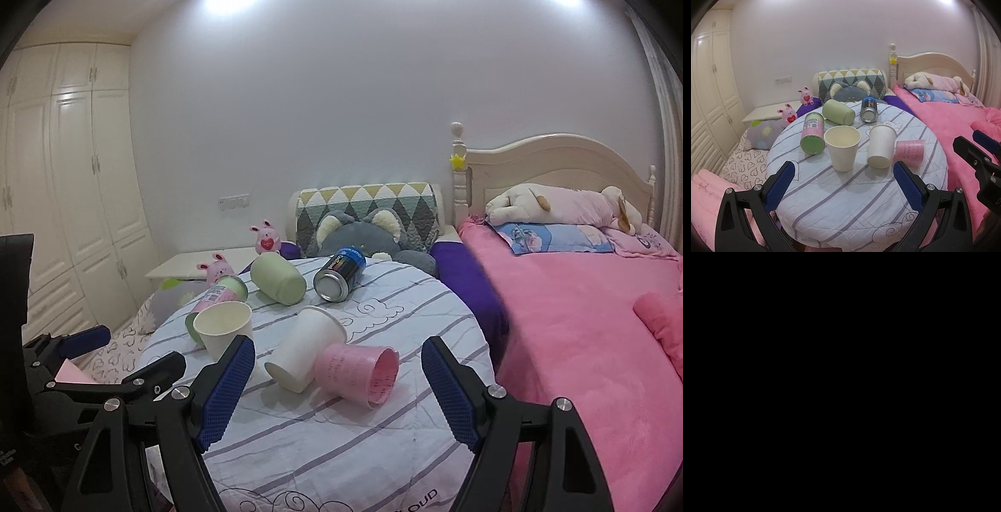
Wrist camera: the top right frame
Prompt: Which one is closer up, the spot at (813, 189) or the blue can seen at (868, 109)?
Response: That's the spot at (813, 189).

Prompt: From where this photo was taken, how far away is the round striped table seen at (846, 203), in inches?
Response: Estimated at 7.6 in.

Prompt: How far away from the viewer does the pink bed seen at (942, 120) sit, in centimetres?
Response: That's 63.1 cm.

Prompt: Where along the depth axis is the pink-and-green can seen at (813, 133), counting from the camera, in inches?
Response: 11.2 in.

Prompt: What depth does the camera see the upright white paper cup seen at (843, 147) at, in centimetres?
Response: About 20.6 cm.

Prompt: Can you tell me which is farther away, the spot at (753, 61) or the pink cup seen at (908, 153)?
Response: the spot at (753, 61)

